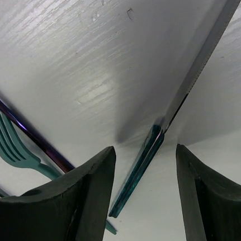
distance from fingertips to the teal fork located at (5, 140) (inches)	4
